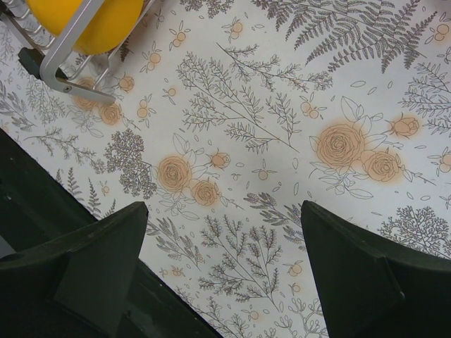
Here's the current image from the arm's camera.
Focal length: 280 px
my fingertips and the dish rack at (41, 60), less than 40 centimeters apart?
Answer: Yes
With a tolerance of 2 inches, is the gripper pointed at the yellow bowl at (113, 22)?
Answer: No
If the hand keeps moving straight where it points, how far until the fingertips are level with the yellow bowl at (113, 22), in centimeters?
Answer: ~17.2 centimeters
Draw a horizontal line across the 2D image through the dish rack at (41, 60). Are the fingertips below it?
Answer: Yes
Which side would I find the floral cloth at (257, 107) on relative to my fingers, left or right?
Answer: Right
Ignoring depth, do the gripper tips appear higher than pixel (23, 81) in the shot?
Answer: No
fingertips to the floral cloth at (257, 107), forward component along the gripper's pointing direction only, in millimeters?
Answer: ~144 millimeters
